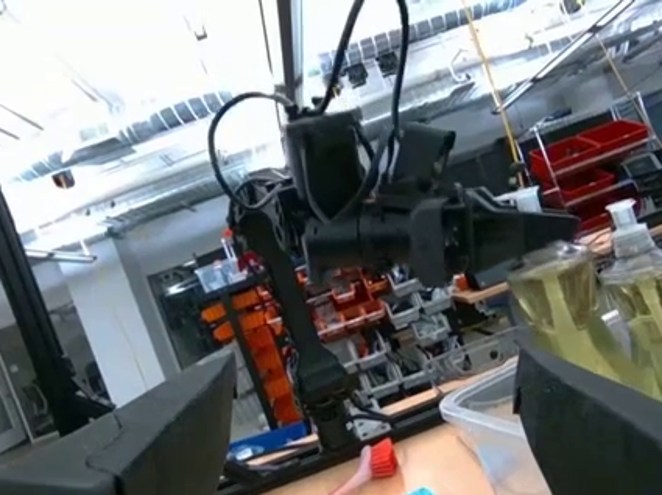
Tell the distance of the fingers tips to the bottle @ (636, 279). (in millimeters) Answer: 365 mm
